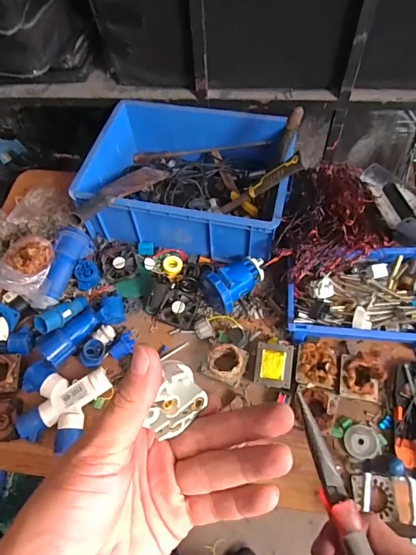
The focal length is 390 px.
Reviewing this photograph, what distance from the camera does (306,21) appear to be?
906 mm

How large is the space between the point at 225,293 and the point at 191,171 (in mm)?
394

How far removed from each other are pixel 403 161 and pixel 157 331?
3.727ft

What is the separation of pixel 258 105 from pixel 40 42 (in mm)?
587

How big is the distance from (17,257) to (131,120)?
0.55 m

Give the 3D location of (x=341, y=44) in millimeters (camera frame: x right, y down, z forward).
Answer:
(316, -550, 925)

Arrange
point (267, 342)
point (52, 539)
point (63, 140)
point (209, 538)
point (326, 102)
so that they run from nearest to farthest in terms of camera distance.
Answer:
point (52, 539) → point (267, 342) → point (326, 102) → point (209, 538) → point (63, 140)

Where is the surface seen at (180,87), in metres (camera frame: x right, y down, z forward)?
(-0.075, -0.512, 1.058)

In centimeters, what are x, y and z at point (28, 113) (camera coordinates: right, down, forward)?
(-83.1, -75.7, 181.3)

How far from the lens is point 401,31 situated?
0.90 meters

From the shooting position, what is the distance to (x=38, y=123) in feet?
6.14

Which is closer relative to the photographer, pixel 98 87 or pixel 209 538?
pixel 98 87

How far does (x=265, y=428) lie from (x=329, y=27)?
1001 mm

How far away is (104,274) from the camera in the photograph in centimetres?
95.6

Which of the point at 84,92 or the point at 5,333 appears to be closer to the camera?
the point at 5,333

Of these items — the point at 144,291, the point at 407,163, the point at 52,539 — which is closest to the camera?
the point at 52,539

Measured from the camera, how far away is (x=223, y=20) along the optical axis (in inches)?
35.78

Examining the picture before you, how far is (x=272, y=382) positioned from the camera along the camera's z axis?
79.5cm

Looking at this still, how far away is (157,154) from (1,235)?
0.49 m

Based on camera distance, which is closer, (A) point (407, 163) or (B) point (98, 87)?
(B) point (98, 87)

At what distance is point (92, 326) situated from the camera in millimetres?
878

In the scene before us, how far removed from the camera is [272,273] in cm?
95.4

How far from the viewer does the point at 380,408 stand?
2.645 ft
